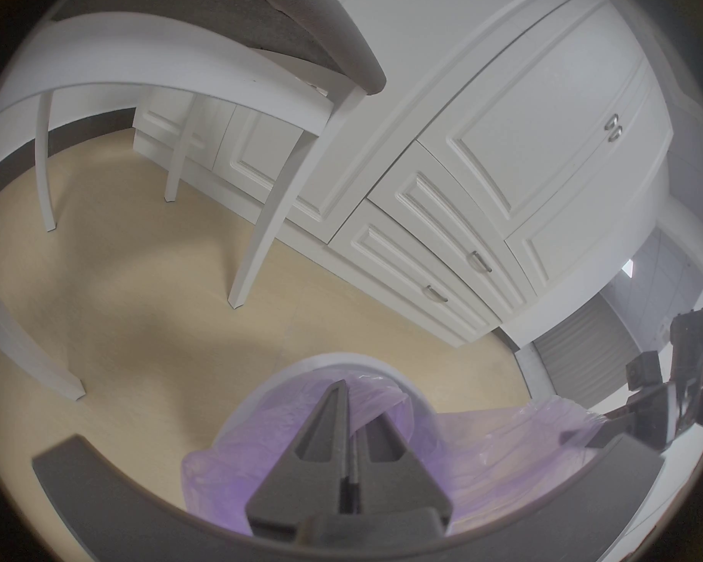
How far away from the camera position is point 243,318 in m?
0.37

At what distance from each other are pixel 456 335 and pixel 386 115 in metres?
0.86

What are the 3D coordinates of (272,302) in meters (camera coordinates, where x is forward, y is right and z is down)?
(0.441, -0.183, 0.049)

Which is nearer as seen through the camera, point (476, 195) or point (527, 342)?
point (476, 195)

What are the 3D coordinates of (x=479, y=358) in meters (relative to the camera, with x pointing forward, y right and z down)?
(1.030, 0.778, 0.469)

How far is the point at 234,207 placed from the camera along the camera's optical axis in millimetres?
524

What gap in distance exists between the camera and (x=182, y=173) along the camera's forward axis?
1.467 ft

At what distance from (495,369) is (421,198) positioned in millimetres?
1345

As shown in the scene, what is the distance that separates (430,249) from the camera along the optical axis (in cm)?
55.3

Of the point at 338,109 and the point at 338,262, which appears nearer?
the point at 338,109

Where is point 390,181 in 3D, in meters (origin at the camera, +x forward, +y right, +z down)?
(0.448, 0.095, -0.241)

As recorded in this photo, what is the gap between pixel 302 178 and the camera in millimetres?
224

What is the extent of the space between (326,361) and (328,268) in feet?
1.69

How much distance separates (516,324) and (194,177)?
2442 mm

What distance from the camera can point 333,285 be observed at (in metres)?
0.62

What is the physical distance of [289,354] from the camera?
15.12 inches

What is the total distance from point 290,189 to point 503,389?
1583mm

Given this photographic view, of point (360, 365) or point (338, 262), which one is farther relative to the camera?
point (338, 262)

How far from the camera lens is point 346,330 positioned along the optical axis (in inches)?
20.84

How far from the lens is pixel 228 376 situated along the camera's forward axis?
0.928 ft

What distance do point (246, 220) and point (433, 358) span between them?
821 millimetres

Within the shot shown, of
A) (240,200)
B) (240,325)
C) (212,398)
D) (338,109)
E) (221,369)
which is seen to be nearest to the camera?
(338,109)

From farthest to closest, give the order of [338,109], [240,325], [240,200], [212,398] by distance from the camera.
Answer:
1. [240,200]
2. [240,325]
3. [212,398]
4. [338,109]
